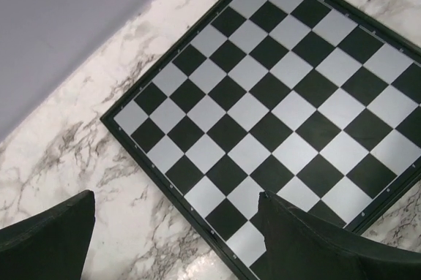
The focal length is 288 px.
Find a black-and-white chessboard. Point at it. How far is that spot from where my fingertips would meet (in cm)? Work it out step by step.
Where the fingertips would meet: pixel (176, 197), depth ≈ 14.9 cm
Black-and-white chessboard: pixel (274, 107), depth ≈ 33.4 cm
Forward = object depth − fingertip depth = 33.4 − 14.9 = 18.5 cm
Right of the fingertips ≈ 10.7 cm
Down from the fingertips ≈ -8.2 cm
Total distance = √(forward² + right² + down²) = √(18.5² + 10.7² + (-8.2)²) = 22.9 cm
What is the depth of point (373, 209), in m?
0.291
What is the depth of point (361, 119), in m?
0.309
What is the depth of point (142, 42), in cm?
42.2
